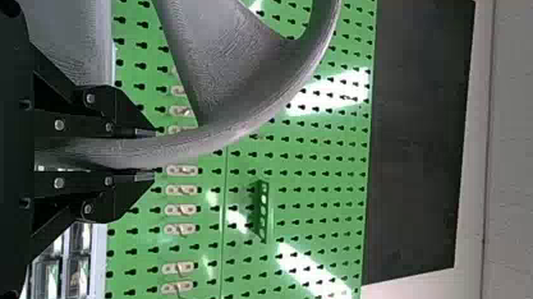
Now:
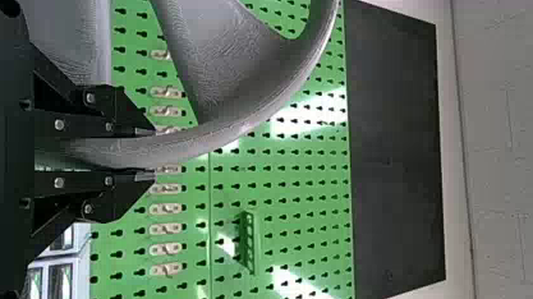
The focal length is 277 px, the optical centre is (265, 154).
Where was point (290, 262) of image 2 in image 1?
[301, 235]
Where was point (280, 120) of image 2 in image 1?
[303, 91]
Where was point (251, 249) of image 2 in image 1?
[263, 218]
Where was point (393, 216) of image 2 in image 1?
[407, 199]
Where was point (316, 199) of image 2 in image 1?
[332, 175]
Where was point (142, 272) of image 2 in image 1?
[157, 230]
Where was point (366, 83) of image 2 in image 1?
[393, 60]
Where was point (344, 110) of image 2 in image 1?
[368, 86]
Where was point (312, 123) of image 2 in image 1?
[335, 97]
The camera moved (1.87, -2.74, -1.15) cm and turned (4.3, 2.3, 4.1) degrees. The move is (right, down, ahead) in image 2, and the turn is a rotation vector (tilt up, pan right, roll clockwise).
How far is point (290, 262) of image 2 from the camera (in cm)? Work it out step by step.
In image 1: (301, 235)
Lens distortion: small
Corrected for the turn = (301, 235) rotated by (-4.3, -2.3, -4.1) degrees = (297, 255)
Disparity in x = 297 − 290 = 7 px, too small to triangulate
Depth by eye ≈ 82.9 cm
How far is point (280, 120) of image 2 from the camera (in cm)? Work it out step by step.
In image 1: (303, 91)
Lens distortion: small
Corrected for the turn = (303, 91) rotated by (-4.3, -2.3, -4.1) degrees = (287, 111)
Disparity in y = 111 − 120 = -9 px, too small to triangulate
Depth by eye ≈ 86.6 cm
